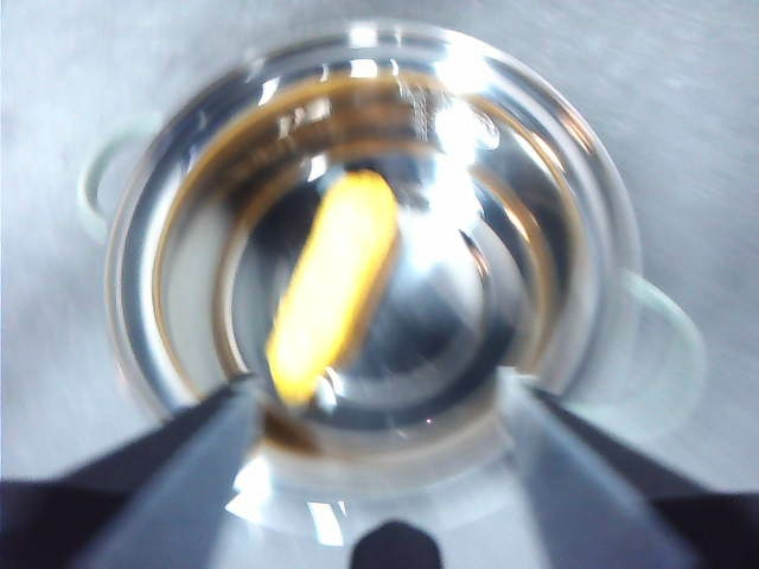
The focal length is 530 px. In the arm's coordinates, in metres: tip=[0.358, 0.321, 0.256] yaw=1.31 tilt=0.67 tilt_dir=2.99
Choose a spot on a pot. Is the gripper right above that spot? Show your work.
Pot: at (568, 179)
Going straight down, the gripper lands at: (413, 430)
Gap right in the picture ≈ 0.076 m
Gap up in the picture ≈ 0.118 m
Picture right, in the arm's axes = (cos(yaw), sin(yaw)) = (cos(1.31), sin(1.31)) = (0.258, 0.966)
Picture up, in the arm's axes = (-sin(yaw), cos(yaw)) = (-0.966, 0.258)
Move = gap right × picture right + gap up × picture up = 0.076 × (0.258, 0.966) + 0.118 × (-0.966, 0.258) = (-0.094, 0.104) m
New position = tip + move = (0.358, 0.321) + (-0.094, 0.104) = (0.264, 0.425) m
Length of the move = √((-0.094)² + 0.104²) = 0.140 m
Lined up (within 0.02 m)? 0.140 ≥ 0.02, so no
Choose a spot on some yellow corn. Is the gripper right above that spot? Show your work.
Yellow corn: at (338, 285)
Going straight down, the gripper lands at: (413, 430)
Gap right in the picture ≈ -0.037 m
Gap up in the picture ≈ 0.070 m
Picture right, in the arm's axes = (cos(yaw), sin(yaw)) = (cos(1.31), sin(1.31)) = (0.258, 0.966)
Picture up, in the arm's axes = (-sin(yaw), cos(yaw)) = (-0.966, 0.258)
Move = gap right × picture right + gap up × picture up = -0.037 × (0.258, 0.966) + 0.070 × (-0.966, 0.258) = (-0.077, -0.018) m
New position = tip + move = (0.358, 0.321) + (-0.077, -0.018) = (0.281, 0.303) m
Length of the move = √((-0.077)² + (-0.018)²) = 0.079 m
Lined up (within 0.02 m)? 0.079 ≥ 0.02, so no
